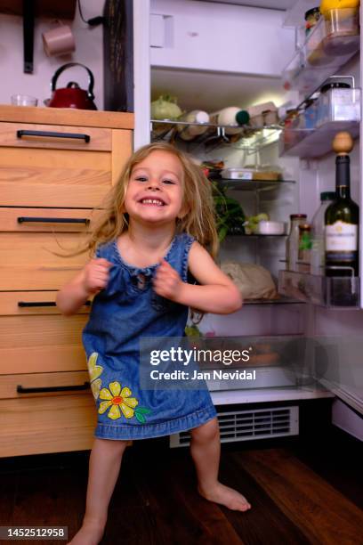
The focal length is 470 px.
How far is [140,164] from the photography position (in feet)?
3.71

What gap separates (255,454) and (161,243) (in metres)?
0.71

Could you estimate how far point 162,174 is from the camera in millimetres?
1100

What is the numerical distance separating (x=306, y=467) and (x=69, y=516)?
2.10 ft

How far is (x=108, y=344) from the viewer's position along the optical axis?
110 cm

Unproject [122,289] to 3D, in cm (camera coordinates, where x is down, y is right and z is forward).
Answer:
(4, -14, 109)

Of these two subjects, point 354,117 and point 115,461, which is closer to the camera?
point 115,461

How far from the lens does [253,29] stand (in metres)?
1.62

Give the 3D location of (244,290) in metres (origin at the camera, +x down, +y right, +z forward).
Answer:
(0.06, 0.21, 1.61)

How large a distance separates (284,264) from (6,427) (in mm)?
1075

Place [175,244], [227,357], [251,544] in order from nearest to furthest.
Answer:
[251,544] → [175,244] → [227,357]

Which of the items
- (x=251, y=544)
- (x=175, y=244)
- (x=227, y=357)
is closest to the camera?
(x=251, y=544)

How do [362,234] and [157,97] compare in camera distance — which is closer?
[362,234]

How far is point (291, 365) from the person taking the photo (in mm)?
1603

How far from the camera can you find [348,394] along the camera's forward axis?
1.42 metres

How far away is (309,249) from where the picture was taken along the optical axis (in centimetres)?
145

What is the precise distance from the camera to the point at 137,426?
104 centimetres

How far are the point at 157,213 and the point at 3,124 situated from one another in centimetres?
49

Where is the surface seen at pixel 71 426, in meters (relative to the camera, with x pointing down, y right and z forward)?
(0.41, -0.29, 1.27)

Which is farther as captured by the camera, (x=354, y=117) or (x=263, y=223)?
(x=263, y=223)

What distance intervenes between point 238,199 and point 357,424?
906 millimetres

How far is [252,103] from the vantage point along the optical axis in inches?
70.8

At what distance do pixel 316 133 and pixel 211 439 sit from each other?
90 centimetres
